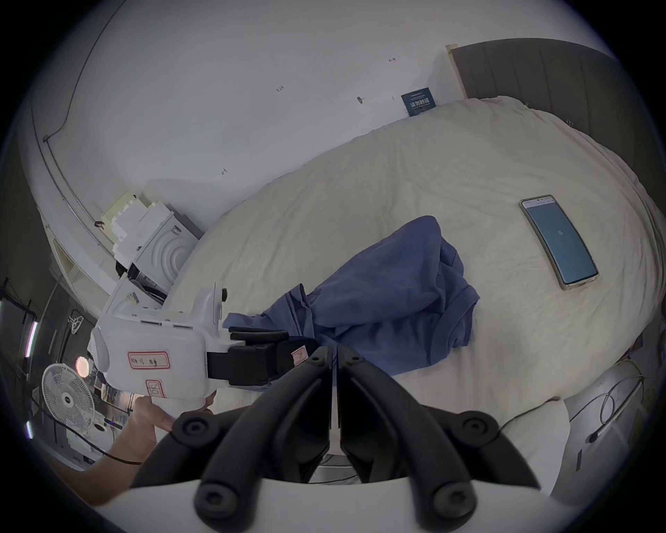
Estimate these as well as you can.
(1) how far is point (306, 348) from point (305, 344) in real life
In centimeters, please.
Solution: They're about 0.6 centimeters apart.
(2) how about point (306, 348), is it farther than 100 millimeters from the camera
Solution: Yes.
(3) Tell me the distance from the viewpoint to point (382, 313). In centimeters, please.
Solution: 20.5 centimeters or so.
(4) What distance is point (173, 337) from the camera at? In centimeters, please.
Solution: I'd estimate 10.9 centimeters.
